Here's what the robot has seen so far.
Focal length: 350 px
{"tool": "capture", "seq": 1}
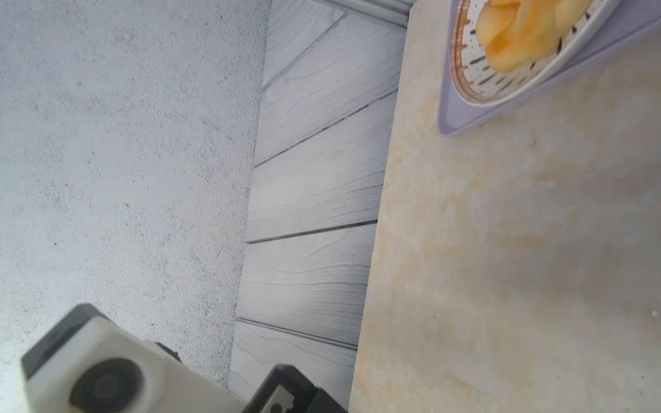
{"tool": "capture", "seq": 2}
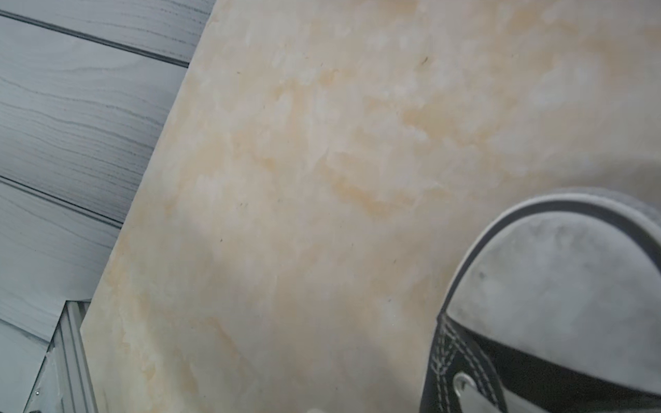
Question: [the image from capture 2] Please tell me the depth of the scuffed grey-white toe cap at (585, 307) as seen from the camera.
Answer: about 10.1 cm

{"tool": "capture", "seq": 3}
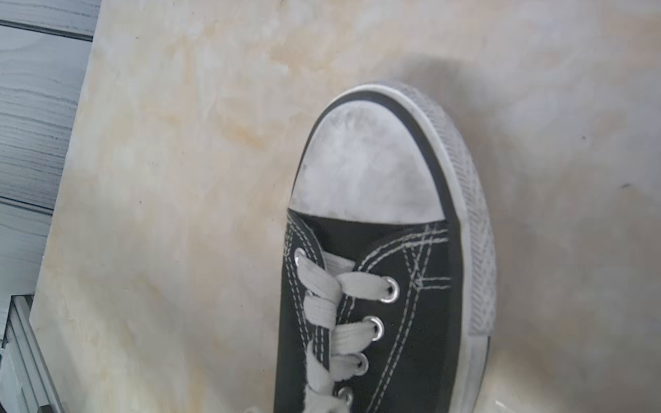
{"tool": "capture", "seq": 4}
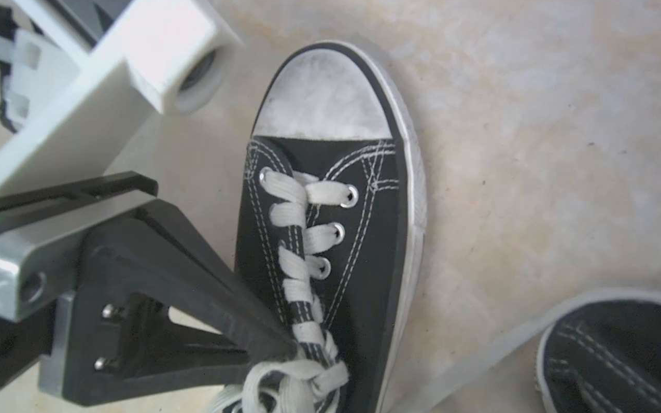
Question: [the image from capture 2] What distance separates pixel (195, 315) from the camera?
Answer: about 29.3 cm

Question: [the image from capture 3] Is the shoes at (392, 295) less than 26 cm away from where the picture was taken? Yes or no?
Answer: yes

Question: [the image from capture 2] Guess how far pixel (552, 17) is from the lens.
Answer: about 16.8 cm

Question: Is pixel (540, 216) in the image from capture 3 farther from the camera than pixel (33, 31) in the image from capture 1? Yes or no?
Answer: no

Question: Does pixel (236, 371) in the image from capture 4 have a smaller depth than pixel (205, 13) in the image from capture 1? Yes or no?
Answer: yes

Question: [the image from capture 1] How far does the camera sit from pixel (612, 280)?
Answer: about 22.2 cm

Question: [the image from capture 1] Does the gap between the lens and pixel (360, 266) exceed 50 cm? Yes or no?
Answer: yes

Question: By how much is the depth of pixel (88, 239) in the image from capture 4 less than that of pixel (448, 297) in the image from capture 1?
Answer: 28.1 cm

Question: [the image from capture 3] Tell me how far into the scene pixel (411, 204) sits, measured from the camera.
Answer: about 12.0 cm

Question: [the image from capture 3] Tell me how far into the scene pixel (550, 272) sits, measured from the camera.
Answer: about 12.3 cm

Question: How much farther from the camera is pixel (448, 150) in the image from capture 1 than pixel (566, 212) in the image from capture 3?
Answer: 30.8 cm

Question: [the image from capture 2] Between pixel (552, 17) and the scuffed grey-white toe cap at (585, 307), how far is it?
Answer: about 12.6 cm

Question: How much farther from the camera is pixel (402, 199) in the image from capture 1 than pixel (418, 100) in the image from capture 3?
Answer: 39.5 cm

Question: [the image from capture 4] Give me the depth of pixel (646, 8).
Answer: about 16.6 cm

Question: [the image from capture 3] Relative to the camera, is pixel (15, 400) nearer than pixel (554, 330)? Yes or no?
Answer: no

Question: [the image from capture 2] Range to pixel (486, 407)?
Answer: about 11.0 cm

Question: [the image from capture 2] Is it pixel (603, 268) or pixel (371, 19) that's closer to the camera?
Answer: pixel (603, 268)

